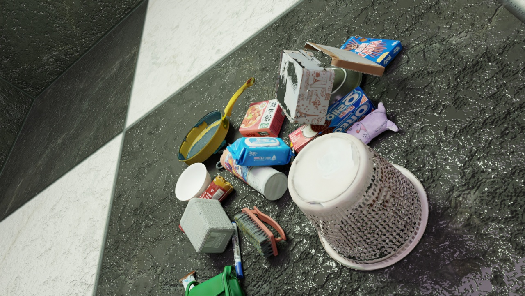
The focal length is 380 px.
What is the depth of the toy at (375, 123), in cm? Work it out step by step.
Endpoints: (347, 133), (383, 104)
Real span: about 10.2 cm
Span in the image = sqrt((383 - 347)^2 + (133 - 104)^2) = 46 px
Distance = focal length * real span / span in the image = 380 * 10.2 / 46 = 84.3 cm
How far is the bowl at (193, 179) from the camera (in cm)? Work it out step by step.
Endpoints: (206, 168), (177, 198)
Real span: about 11.9 cm
Span in the image = sqrt((206 - 177)^2 + (198 - 168)^2) = 42 px
Distance = focal length * real span / span in the image = 380 * 11.9 / 42 = 107.7 cm
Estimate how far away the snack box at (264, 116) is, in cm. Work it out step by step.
Endpoints: (243, 118), (284, 118)
Real span: about 11.5 cm
Span in the image = 284 - 243 = 41 px
Distance = focal length * real span / span in the image = 380 * 11.5 / 41 = 106.6 cm
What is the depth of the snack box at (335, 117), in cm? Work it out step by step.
Endpoints: (292, 150), (368, 97)
Real span: about 21.9 cm
Span in the image = sqrt((368 - 292)^2 + (150 - 97)^2) = 93 px
Distance = focal length * real span / span in the image = 380 * 21.9 / 93 = 89.5 cm
